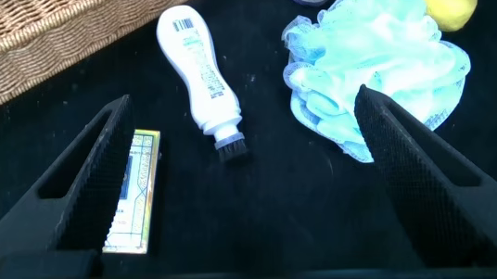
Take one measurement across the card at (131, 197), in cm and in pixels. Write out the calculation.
True size ≈ 9.5 cm
Endpoints: (125, 253), (140, 130)
Size in pixels = √((140 - 125)² + (253 - 130)²) = 124 px
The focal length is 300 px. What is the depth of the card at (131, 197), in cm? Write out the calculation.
Distance = focal length × true size / size in pixels = 300 × 9.5 / 124 = 23.0 cm
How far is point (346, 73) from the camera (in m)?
0.226
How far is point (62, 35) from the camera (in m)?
0.240
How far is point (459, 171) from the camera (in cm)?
8.0
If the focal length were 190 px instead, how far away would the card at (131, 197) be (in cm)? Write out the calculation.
Distance = focal length × true size / size in pixels = 190 × 9.5 / 124 = 14.6 cm
